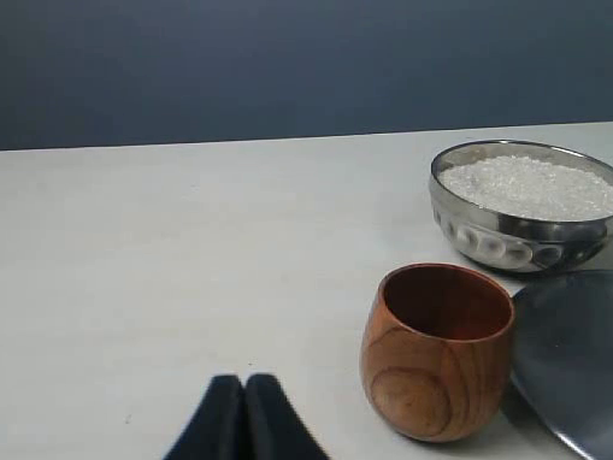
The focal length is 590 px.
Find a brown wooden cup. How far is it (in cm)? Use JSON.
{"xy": [413, 376], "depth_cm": 28.6}
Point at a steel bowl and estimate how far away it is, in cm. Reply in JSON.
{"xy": [505, 241], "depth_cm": 40.6}
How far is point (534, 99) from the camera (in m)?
0.94
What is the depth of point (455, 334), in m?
0.34
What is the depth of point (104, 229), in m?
0.52
